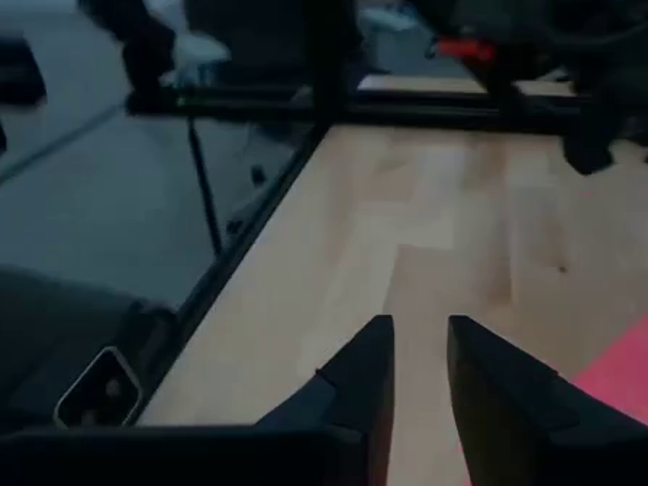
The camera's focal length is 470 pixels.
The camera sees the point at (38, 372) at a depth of 23cm.
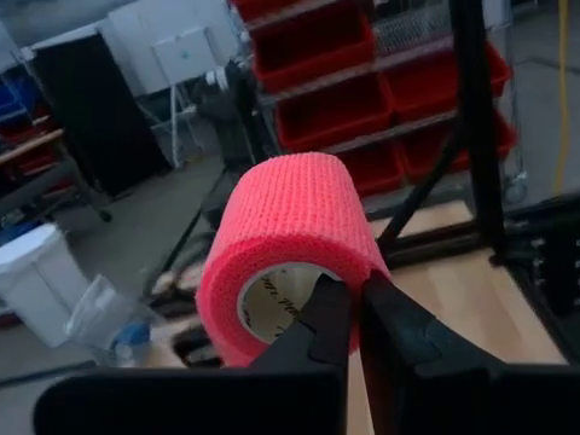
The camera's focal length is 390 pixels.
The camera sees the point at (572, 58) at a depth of 381cm.
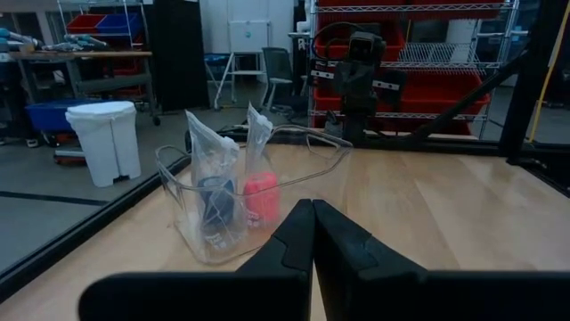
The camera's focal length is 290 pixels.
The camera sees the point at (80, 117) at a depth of 203cm.
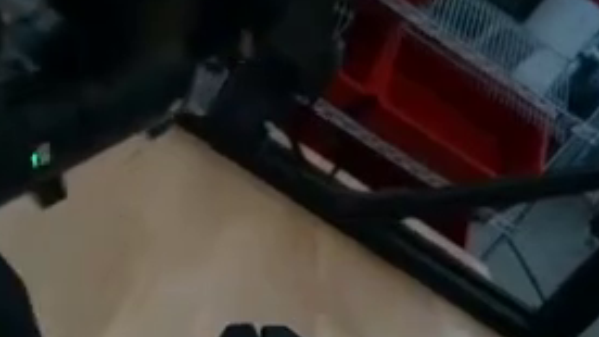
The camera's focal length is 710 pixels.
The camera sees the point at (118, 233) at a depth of 43cm.
